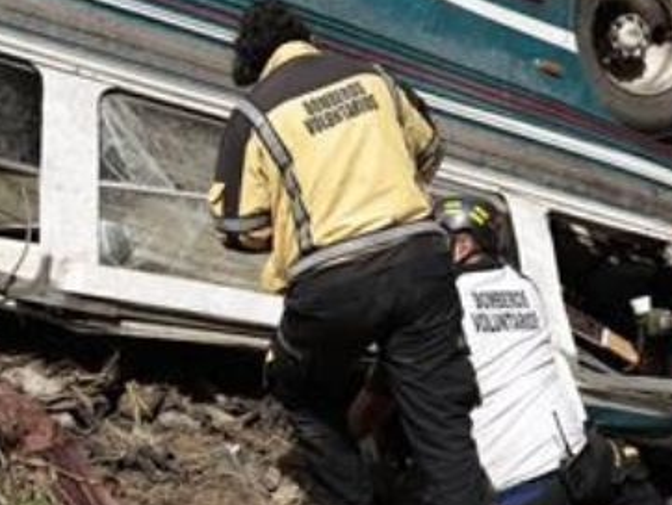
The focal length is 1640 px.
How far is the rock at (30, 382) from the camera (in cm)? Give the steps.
Edges: (11, 367), (63, 397)
Real size ≈ 17.3 cm
Size in pixels = √((63 - 11)² + (397 - 367)²) = 60 px
Distance = focal length · real size / size in pixels = 1640 · 17.3 / 60 = 472.9 cm
